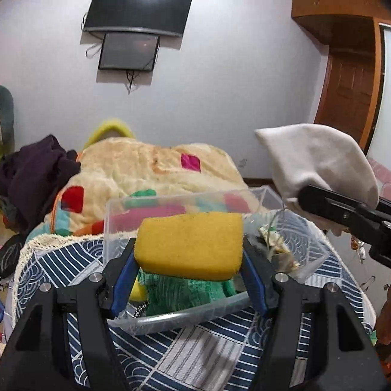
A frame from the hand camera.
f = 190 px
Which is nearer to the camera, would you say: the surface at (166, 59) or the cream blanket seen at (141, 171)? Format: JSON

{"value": "cream blanket seen at (141, 171)"}

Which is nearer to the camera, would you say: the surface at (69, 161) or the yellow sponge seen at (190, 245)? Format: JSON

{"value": "yellow sponge seen at (190, 245)"}

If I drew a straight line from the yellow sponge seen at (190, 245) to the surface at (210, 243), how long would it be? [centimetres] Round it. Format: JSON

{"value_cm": 1}

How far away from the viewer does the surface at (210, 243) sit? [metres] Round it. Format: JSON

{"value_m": 0.10}

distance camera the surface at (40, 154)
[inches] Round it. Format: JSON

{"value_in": 17}

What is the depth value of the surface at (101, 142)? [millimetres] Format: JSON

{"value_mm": 673}

